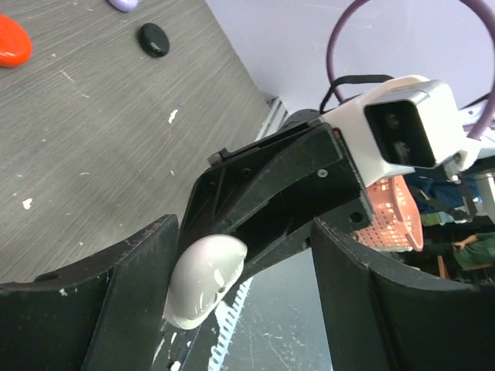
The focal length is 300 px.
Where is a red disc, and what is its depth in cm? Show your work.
Pixel: (16, 48)
Endpoints: (15, 22), (15, 66)
Size in the image = 66 - 22 = 44 px
Real size: about 4.2 cm
Distance from the camera = focal length * real size / size in the image = 300 * 4.2 / 44 = 28.6 cm
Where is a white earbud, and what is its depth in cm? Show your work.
Pixel: (209, 268)
Endpoints: (167, 320), (232, 237)
Size in the image = sqrt((232 - 167)^2 + (320 - 237)^2) = 105 px
Real size: about 4.7 cm
Distance from the camera = focal length * real size / size in the image = 300 * 4.7 / 105 = 13.4 cm
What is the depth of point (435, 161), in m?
0.157
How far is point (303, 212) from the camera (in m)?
0.198
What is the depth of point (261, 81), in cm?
72.9
